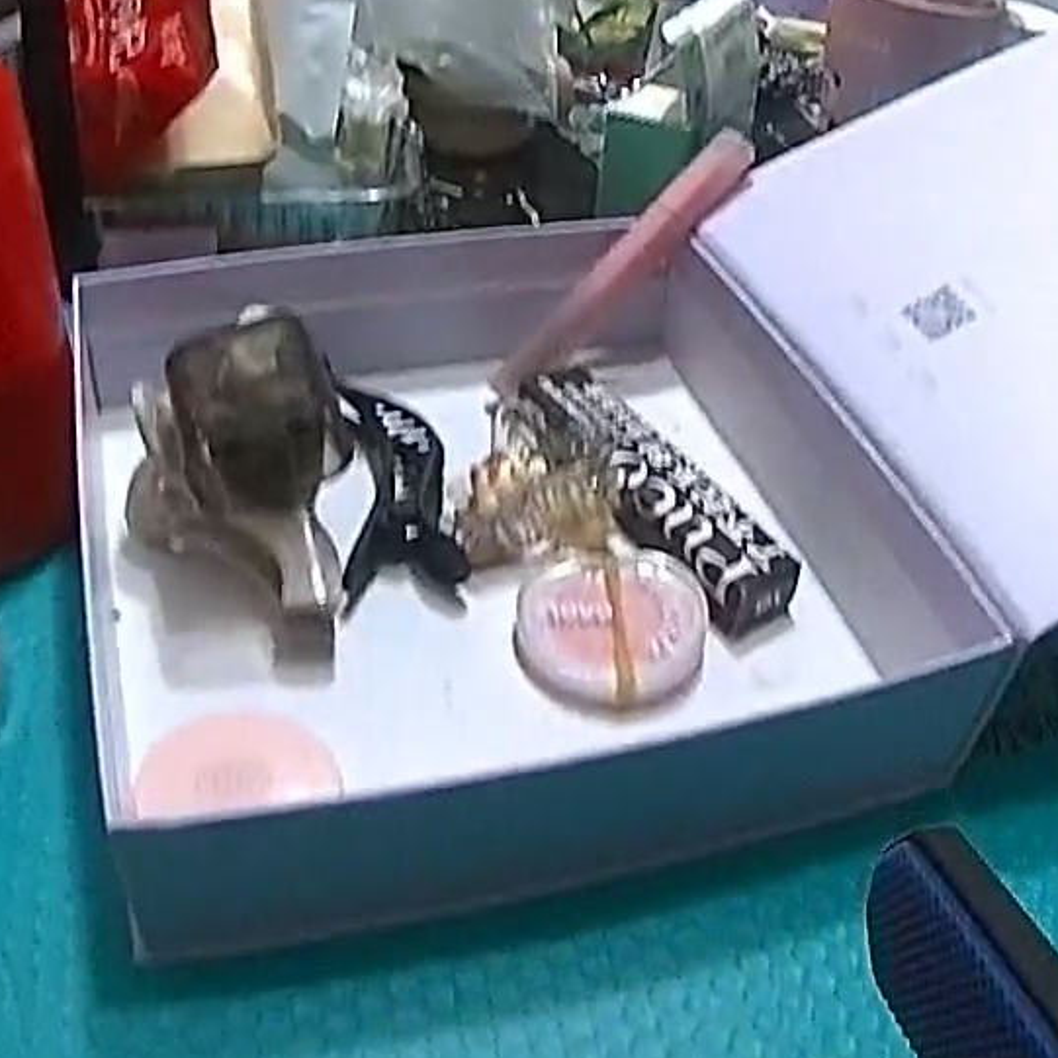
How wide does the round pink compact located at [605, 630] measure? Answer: 56 mm
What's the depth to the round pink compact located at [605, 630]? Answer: 333 mm
